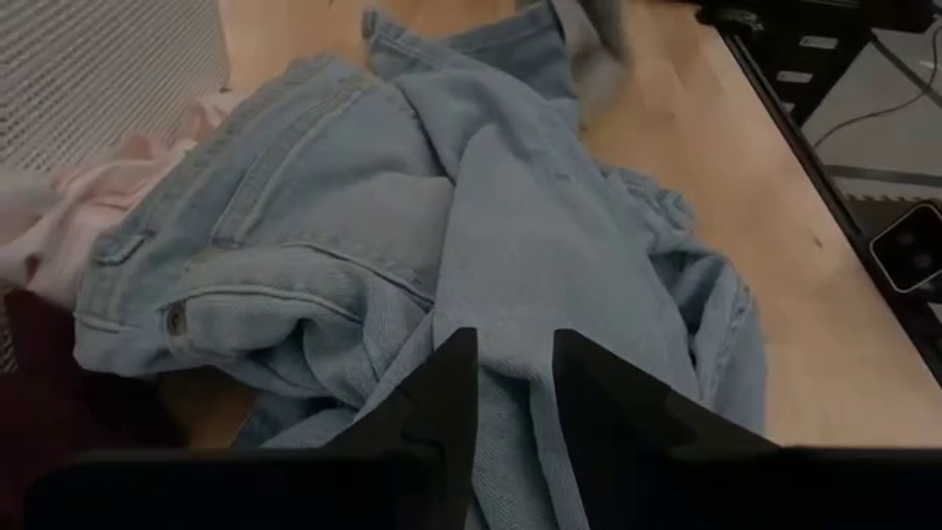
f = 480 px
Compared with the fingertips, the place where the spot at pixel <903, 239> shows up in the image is higher.
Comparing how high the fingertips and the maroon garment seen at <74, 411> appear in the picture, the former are higher.
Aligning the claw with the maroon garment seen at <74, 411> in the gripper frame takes 6.2 inches to the left and 2.0 inches down.
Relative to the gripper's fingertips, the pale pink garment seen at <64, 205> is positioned 6.8 inches to the left, 0.6 inches up and 3.4 inches forward.
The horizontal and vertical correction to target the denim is 1.7 inches to the left and 0.5 inches up.
